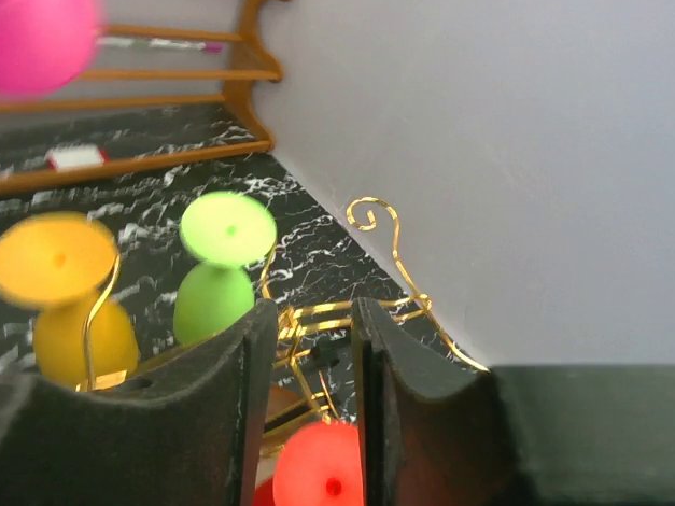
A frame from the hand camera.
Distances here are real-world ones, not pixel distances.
The direct distance between the point at (451, 131) and the point at (368, 135) works out to 6.1 in.
The point at (368, 135) appears at a camera distance of 29.6 in.
Looking through the camera, the point at (491, 292) is about 27.7 in away.
The z-distance from the camera to the point at (622, 313) is 23.2 in.
The point at (451, 131) is at a depth of 25.9 in.
The distance between the lens and the point at (93, 67) is 24.8 in.
